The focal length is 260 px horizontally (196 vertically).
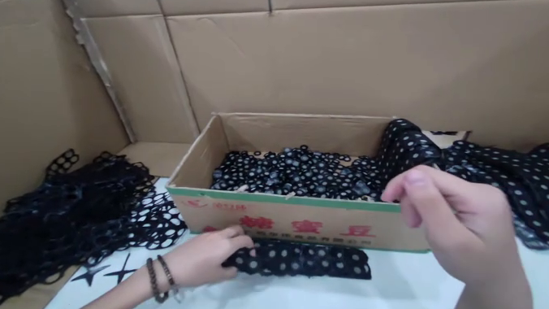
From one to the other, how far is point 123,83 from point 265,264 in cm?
62.4

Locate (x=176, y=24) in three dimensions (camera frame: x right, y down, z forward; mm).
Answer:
(-203, -354, 483)

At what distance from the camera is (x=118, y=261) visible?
45.4cm

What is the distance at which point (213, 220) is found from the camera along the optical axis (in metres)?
0.44

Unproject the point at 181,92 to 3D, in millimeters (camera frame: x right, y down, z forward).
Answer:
(-233, -204, 614)

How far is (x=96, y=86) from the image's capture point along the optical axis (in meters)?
0.58

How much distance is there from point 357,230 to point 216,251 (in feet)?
0.67

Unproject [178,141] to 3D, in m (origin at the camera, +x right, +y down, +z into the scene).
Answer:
(-0.285, -0.053, 0.752)

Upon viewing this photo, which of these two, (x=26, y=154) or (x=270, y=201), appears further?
(x=26, y=154)

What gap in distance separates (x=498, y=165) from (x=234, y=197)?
1.798 feet

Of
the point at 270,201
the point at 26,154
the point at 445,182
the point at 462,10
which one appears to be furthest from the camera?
the point at 26,154

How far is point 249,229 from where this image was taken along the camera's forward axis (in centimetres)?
44.7

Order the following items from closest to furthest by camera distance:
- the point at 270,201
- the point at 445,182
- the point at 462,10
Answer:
the point at 445,182 < the point at 270,201 < the point at 462,10

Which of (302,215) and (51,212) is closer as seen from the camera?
(302,215)

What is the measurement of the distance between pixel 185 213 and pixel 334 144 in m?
0.38

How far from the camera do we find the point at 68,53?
18.79 inches

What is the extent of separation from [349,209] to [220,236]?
0.595 ft

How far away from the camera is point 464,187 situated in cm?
16.9

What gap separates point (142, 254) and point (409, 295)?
419mm

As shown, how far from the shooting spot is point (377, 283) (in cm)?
41.5

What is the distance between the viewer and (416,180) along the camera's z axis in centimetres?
17.5

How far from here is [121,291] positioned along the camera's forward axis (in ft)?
1.00

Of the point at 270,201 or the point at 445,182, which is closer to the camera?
the point at 445,182
